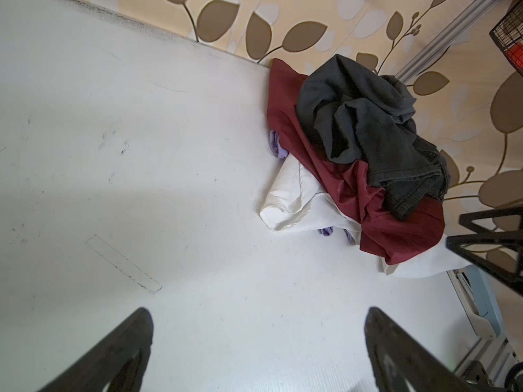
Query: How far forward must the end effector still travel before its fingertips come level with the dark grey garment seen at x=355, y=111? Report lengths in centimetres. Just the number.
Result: 33.5
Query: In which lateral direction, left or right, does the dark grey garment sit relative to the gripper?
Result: right
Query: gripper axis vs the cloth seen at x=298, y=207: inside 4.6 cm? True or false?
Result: false
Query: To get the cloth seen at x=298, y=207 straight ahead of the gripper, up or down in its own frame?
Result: down
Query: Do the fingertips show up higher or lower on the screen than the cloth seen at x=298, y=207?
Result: lower
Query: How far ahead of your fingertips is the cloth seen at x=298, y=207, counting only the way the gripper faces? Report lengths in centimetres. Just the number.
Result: 25.4
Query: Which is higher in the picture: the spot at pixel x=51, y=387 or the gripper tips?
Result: the gripper tips
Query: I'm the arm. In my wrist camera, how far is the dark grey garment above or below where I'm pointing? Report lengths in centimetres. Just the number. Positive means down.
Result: -3.8
